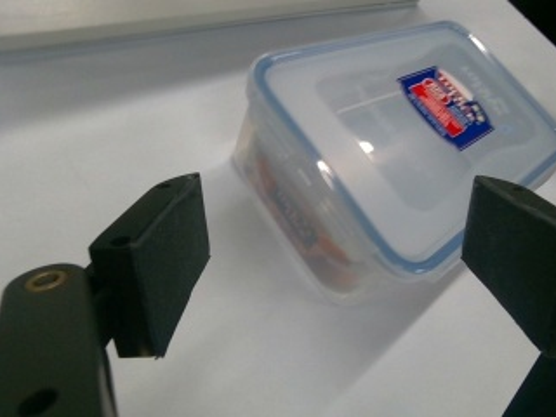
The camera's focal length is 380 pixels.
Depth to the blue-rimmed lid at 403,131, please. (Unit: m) about 0.18 metres
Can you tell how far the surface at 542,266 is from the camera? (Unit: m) about 0.07 metres
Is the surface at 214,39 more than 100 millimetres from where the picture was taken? yes
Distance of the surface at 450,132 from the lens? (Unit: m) about 0.19 metres
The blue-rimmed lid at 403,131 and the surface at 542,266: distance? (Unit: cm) about 11 centimetres
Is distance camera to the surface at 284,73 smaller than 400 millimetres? yes
